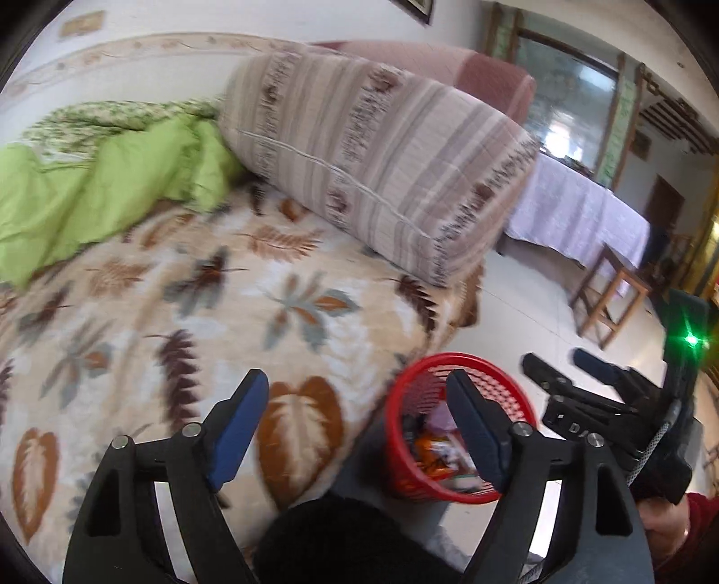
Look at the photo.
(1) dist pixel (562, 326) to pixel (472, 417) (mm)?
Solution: Around 1573 millimetres
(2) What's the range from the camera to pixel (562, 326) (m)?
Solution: Around 1.215 metres
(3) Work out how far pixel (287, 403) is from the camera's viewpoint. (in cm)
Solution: Around 27.7 centimetres
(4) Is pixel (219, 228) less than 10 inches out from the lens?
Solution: No
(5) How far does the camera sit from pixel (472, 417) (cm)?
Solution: Around 8.5 centimetres
